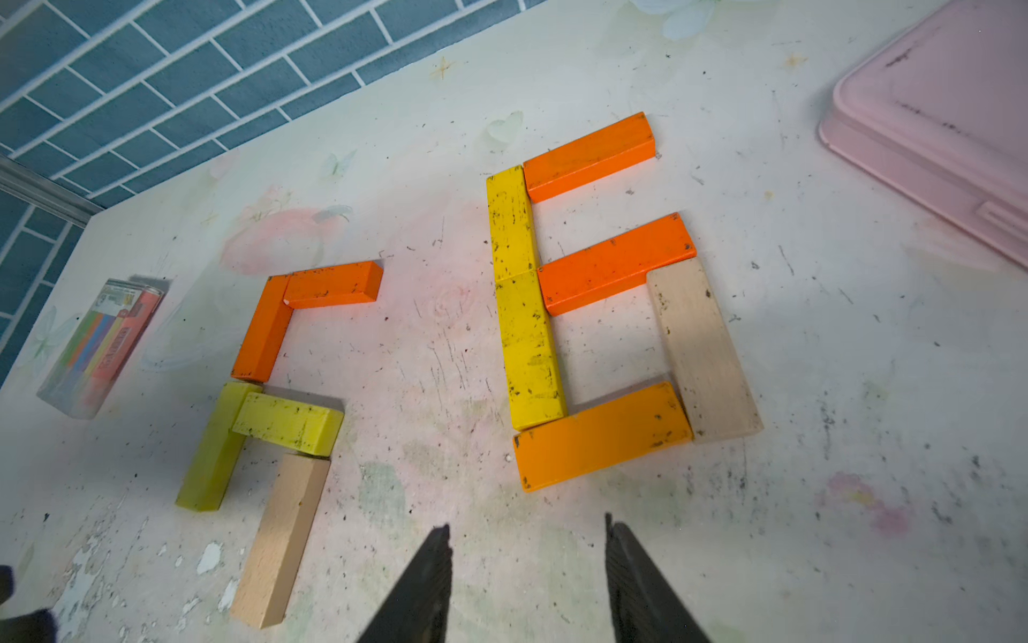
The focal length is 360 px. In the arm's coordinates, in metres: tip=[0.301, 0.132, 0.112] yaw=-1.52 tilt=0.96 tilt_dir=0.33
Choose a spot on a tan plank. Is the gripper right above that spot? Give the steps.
Tan plank: at (708, 373)
Spot straight below the gripper: (591, 530)
Offset right in the picture ≈ 0.063 m
Offset up in the picture ≈ 0.065 m
Picture right, in the arm's axes = (cos(yaw), sin(yaw)) = (cos(-1.52), sin(-1.52)) = (0.051, -0.999)
Picture up, in the arm's axes = (-sin(yaw), cos(yaw)) = (0.999, 0.051)
Move = offset right · picture right + offset up · picture up = 0.063 · (0.051, -0.999) + 0.065 · (0.999, 0.051) = (0.068, -0.060) m
Target = tip + move = (0.301, 0.132) + (0.068, -0.060) = (0.369, 0.072) m
Distance to move = √(0.068² + (-0.060)²) = 0.091 m
Lined up (within 0.02 m)? 0.091 ≥ 0.02, so no
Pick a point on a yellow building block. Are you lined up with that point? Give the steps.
Yellow building block: at (297, 425)
Spot straight below the gripper: (591, 530)
Offset right in the picture ≈ -0.199 m
Offset up in the picture ≈ 0.057 m
Picture right, in the arm's axes = (cos(yaw), sin(yaw)) = (cos(-1.52), sin(-1.52)) = (0.051, -0.999)
Picture up, in the arm's axes = (-sin(yaw), cos(yaw)) = (0.999, 0.051)
Move = offset right · picture right + offset up · picture up = -0.199 · (0.051, -0.999) + 0.057 · (0.999, 0.051) = (0.047, 0.202) m
Target = tip + move = (0.301, 0.132) + (0.047, 0.202) = (0.348, 0.334) m
Distance to move = √(0.047² + 0.202²) = 0.207 m
Lined up (within 0.02 m)? 0.207 ≥ 0.02, so no
